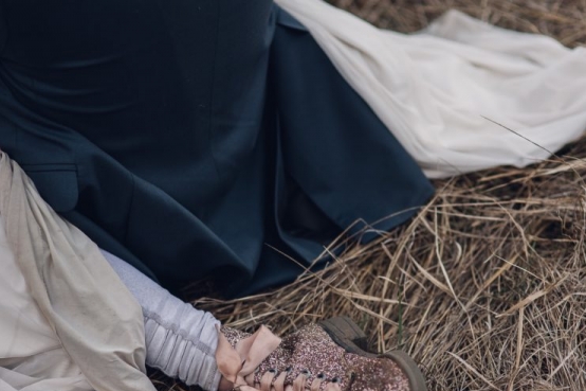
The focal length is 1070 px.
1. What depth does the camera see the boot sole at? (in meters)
about 1.015m
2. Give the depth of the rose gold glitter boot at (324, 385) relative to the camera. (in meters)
about 1.051m
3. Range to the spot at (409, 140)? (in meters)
about 1.251m
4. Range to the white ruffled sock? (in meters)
about 1.089m
